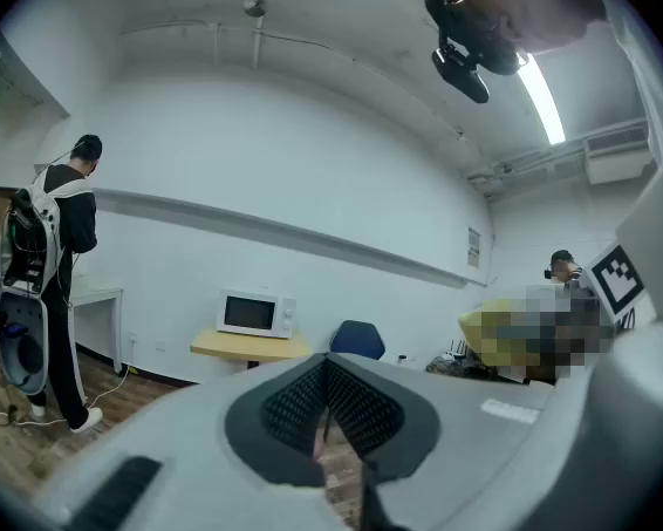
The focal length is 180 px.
<question>How far apart are the surface at (385, 150) and the surface at (462, 220) in real space, point to point in metres? Leave out the unit.</question>
<answer>1.58</answer>
<question>How far apart are the microwave at (257, 313) and the surface at (476, 219) in real space, point to point in metres? Leave out the unit.</question>
<answer>3.48</answer>
<question>How far apart are the surface at (197, 298) and the surface at (211, 137) in real space, point to point in metres? Leave out the unit.</question>
<answer>1.34</answer>
<question>How far apart are the surface at (449, 226) and the surface at (303, 222) in real space, point to point in metres? Leave out the unit.</question>
<answer>2.00</answer>
<question>How far from the camera would you say the microwave at (257, 313) is in metres? Leave out the unit.</question>
<answer>0.96</answer>
<question>which is deeper the surface at (462, 220) or the surface at (385, 150)</question>
<answer>surface at (462, 220)</answer>
